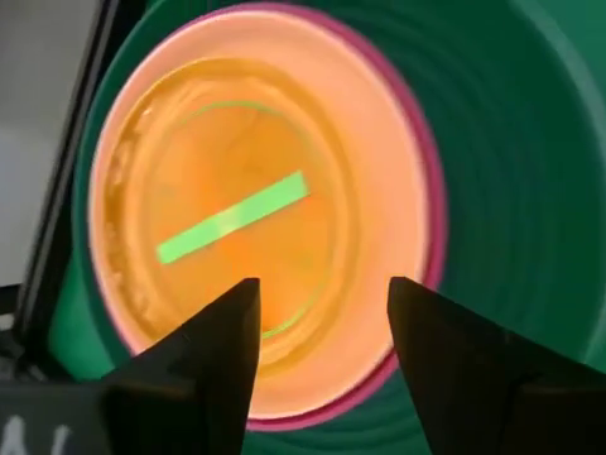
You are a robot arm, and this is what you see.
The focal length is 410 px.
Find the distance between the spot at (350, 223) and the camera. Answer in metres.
That's 0.162 m.
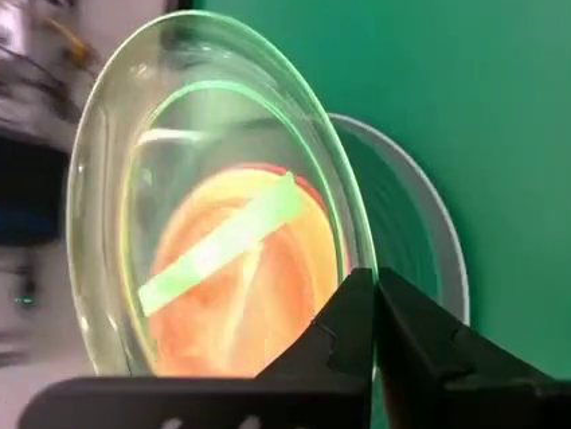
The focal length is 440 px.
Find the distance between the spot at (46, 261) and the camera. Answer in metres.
That's 2.417 m.
